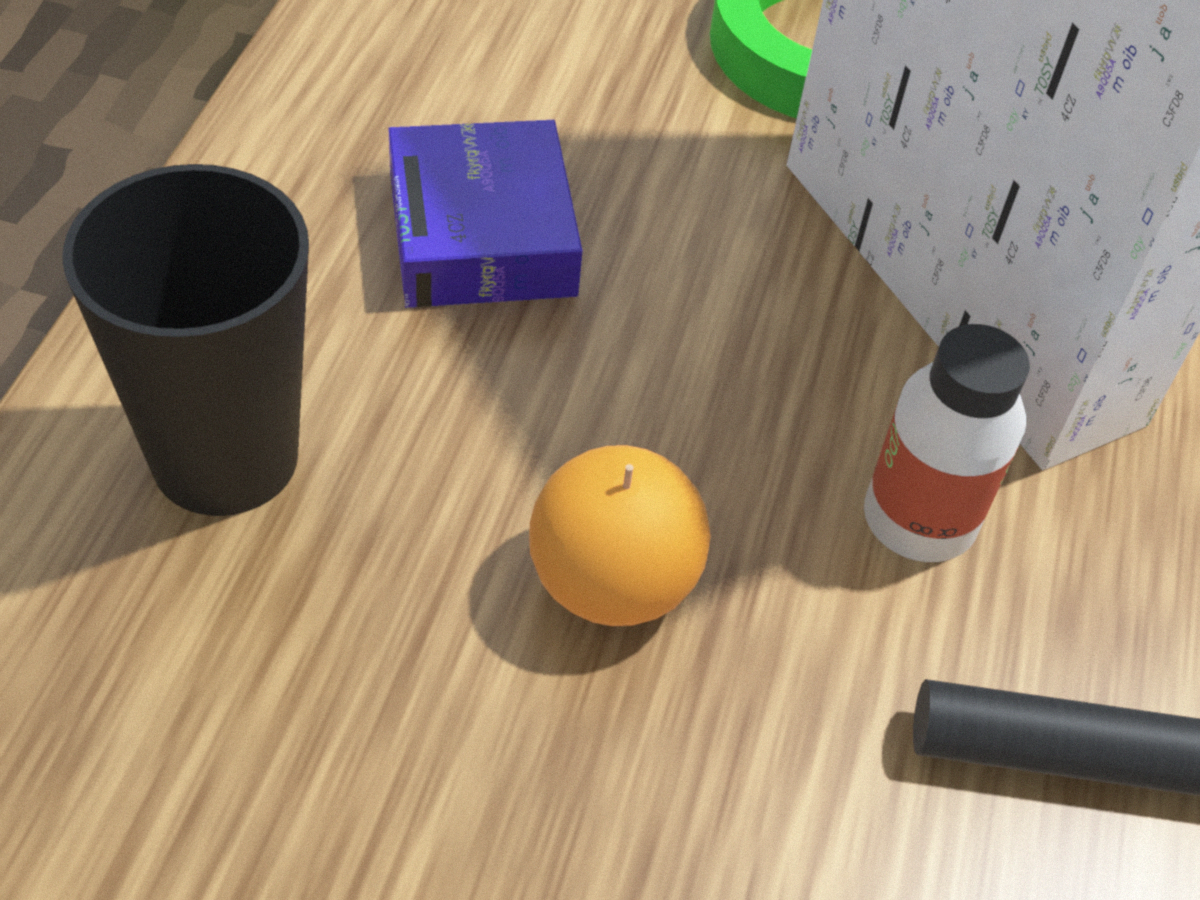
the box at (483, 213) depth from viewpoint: 25.0 inches.
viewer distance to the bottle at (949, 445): 21.0 inches.
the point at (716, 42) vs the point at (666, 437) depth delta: 5.3 inches.
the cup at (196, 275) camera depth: 21.8 inches.
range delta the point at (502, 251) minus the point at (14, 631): 3.4 inches.
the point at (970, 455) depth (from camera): 21.0 inches.
